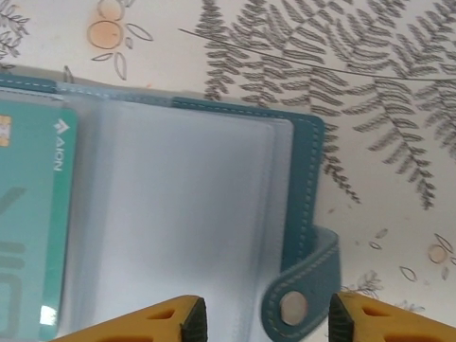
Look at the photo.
[INFO] side offset the teal credit card @ (9, 225): Left 9.4 centimeters
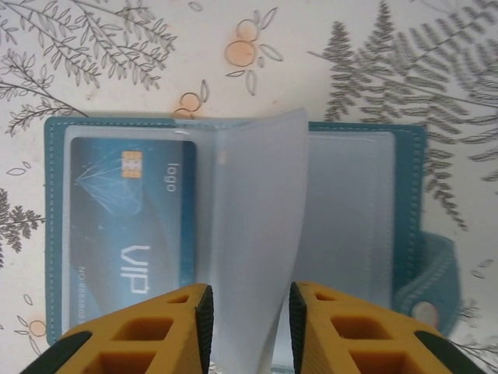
[INFO] side offset the VIP card @ (128, 211): Left 5.2 centimeters
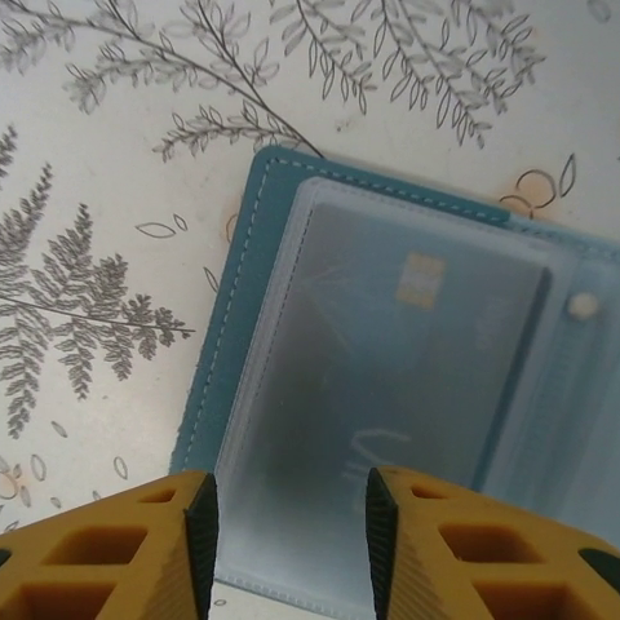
[INFO] side offset the open card holder @ (221, 339): Left 1.6 centimeters
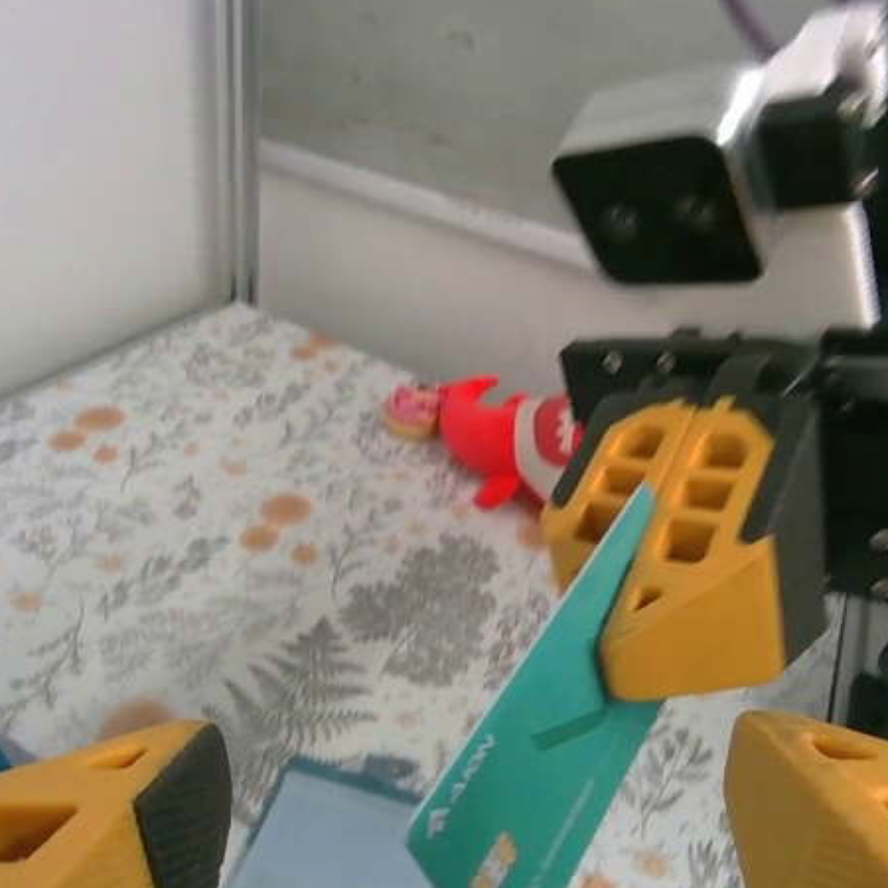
[INFO] side offset the teal credit card @ (551, 778): Right 1.5 centimeters
